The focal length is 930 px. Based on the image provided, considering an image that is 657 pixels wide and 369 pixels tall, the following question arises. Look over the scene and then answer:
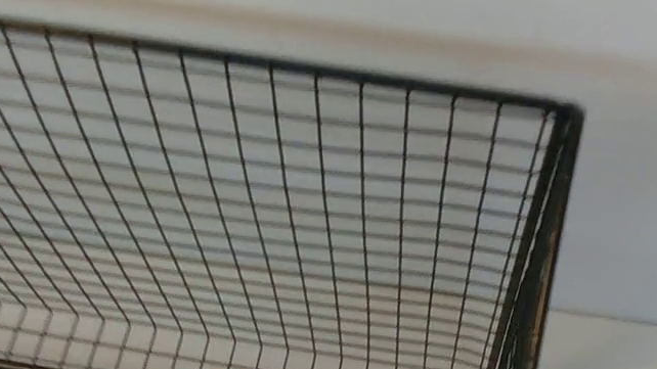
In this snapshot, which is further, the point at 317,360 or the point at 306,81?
the point at 317,360

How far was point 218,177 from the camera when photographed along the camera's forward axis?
1.406 feet

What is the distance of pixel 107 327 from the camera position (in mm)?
503

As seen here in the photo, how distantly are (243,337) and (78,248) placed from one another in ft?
0.339

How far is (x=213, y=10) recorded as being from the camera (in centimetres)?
35.8

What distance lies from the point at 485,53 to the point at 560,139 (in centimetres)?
7.6

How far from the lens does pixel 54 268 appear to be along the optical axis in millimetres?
522

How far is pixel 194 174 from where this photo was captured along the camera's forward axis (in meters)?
0.430

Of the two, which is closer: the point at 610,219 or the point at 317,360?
the point at 610,219

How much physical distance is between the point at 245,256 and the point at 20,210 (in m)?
0.117

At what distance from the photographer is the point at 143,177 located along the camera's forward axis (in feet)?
1.444

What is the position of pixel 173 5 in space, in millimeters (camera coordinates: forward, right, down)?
(360, -58, -67)

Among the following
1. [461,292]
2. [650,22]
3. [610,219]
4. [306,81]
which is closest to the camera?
[650,22]

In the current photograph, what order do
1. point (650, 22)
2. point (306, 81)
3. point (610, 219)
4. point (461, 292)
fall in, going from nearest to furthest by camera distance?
point (650, 22) < point (306, 81) < point (610, 219) < point (461, 292)

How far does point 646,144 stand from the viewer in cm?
37.2

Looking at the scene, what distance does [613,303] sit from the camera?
479 millimetres

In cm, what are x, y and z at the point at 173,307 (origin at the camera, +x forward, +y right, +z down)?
(50.6, -8.4, 6.7)

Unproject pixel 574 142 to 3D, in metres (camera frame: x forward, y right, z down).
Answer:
(0.274, 0.073, -0.012)

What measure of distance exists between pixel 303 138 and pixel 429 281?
0.397 feet

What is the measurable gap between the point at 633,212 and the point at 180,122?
7.98 inches

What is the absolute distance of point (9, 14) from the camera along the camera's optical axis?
382 mm

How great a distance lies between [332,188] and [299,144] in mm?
32

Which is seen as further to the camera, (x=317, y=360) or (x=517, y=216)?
(x=317, y=360)
